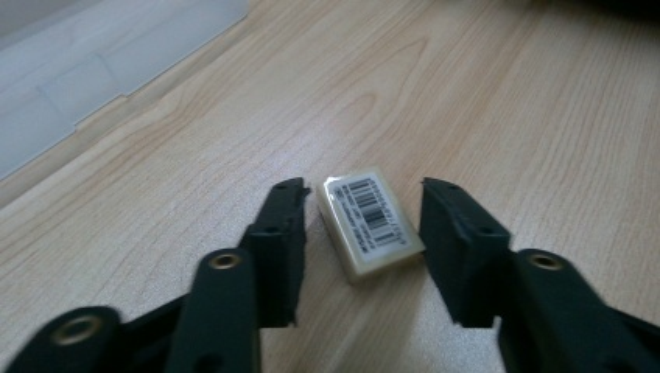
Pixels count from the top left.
the spot at 209,173 distance to camera (centimetres) = 12
the barcode label depth (from camera) (centimetres) = 10
the spot at 276,62 ↔ the spot at 134,52 distance (centimetres) = 6
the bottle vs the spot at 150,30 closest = Not in the image
